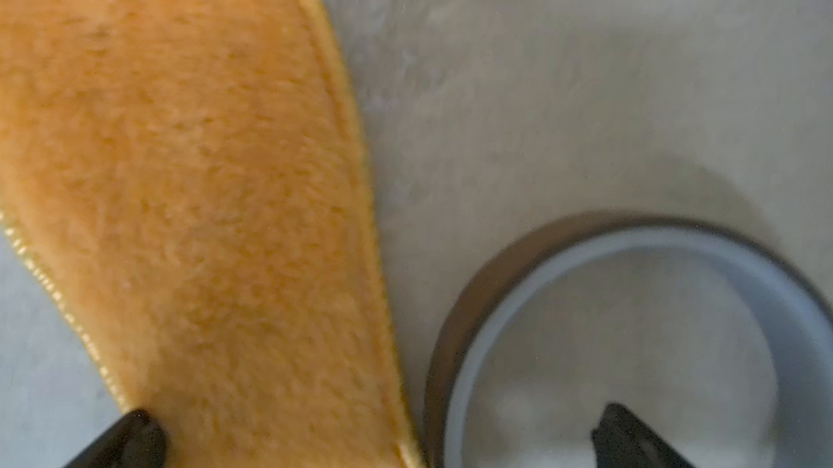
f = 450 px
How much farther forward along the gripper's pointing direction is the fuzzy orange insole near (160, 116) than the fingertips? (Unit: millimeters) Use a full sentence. The approach-axis offset between the TCP and the fuzzy orange insole near (160, 116) is 25 mm.
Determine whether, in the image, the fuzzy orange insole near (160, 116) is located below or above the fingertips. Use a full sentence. The fuzzy orange insole near (160, 116) appears above the fingertips in the image.
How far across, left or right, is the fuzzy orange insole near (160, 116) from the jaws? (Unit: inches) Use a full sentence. The lateral move that lines the hand up with the fuzzy orange insole near (160, 116) is 1.8 in to the left.
